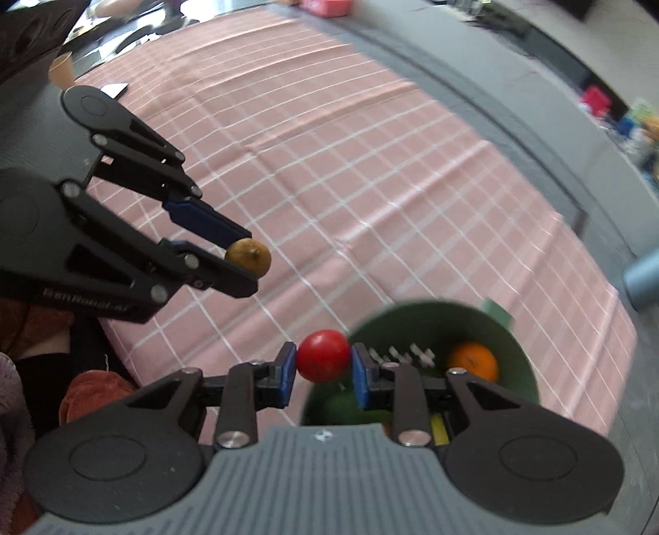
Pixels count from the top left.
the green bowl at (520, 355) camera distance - 21.5 cm
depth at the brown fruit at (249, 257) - 16.5 cm
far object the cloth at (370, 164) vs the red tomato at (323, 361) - The cloth
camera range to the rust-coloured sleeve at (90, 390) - 21.8 cm
